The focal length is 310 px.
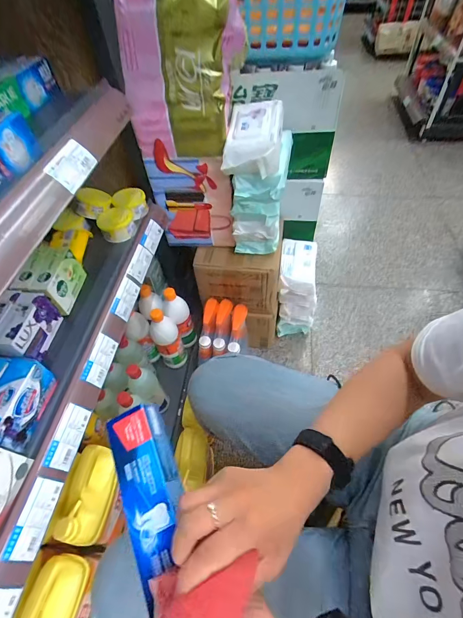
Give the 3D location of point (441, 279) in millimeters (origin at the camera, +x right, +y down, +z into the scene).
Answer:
(756, -105, 1121)

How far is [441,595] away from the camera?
243 millimetres

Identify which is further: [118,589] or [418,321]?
[418,321]

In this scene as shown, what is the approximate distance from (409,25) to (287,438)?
2.188 m

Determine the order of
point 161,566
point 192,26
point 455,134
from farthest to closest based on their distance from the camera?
point 455,134 → point 192,26 → point 161,566

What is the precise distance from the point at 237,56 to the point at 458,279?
102.9 cm

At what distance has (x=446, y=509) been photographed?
0.246 metres

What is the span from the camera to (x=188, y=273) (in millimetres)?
918

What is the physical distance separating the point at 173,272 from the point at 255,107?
471mm

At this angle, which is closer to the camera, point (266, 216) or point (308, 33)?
point (308, 33)

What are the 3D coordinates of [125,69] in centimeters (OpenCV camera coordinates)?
(-17.9, -40.5, 52.8)

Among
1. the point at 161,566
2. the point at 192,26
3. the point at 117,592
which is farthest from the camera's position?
the point at 192,26

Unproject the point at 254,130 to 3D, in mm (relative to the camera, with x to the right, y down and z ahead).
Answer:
(42, -320, 560)

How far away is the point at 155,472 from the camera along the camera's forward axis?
0.312 m

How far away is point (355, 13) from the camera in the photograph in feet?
3.299

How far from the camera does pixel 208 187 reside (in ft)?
2.196

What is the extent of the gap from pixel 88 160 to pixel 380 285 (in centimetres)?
105.4

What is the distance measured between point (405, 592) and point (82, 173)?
0.560 m

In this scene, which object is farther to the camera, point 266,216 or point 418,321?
point 418,321

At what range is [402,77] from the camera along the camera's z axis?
5.235 feet

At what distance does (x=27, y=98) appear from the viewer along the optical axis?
45.4 centimetres

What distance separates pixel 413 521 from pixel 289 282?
63.6 centimetres

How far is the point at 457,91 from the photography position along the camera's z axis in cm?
146.2
